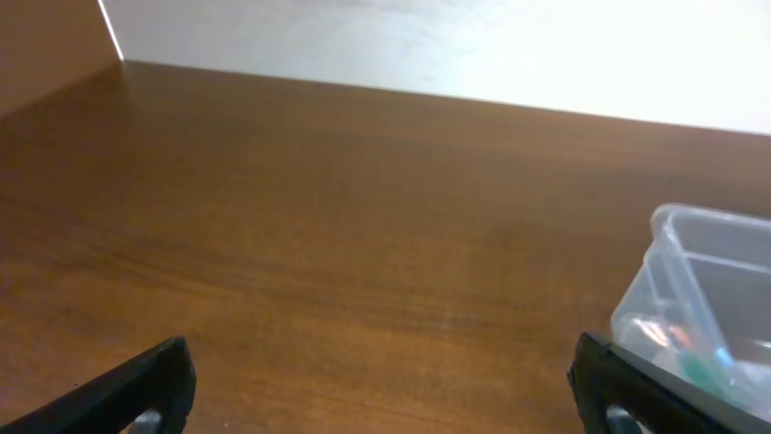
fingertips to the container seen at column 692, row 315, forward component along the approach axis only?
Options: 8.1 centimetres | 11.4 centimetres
8.1 centimetres
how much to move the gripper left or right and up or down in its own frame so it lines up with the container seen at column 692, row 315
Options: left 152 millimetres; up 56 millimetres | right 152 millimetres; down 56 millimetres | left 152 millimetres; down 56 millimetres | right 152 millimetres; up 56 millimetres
right 152 millimetres; down 56 millimetres
